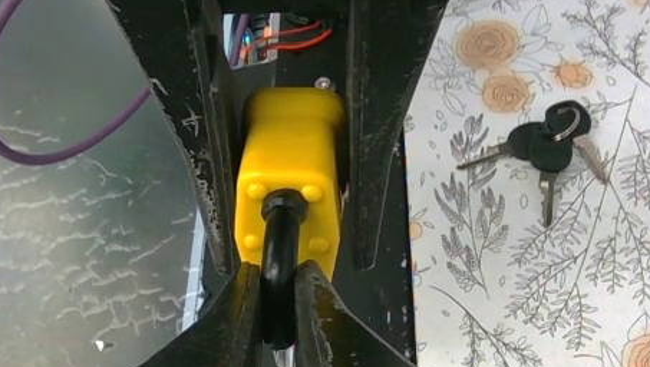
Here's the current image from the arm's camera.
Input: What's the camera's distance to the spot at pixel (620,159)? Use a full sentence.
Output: In this image, the depth of the spot at pixel (620,159) is roughly 343 mm.
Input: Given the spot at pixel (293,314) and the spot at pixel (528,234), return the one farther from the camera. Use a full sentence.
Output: In terms of distance to the camera, between the spot at pixel (293,314) and the spot at pixel (528,234) the larger belongs to the spot at pixel (528,234).
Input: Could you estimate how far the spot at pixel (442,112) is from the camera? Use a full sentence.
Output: Measured from the camera, the spot at pixel (442,112) is 384 mm away.
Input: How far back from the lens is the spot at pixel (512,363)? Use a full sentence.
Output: The spot at pixel (512,363) sits 304 mm from the camera.
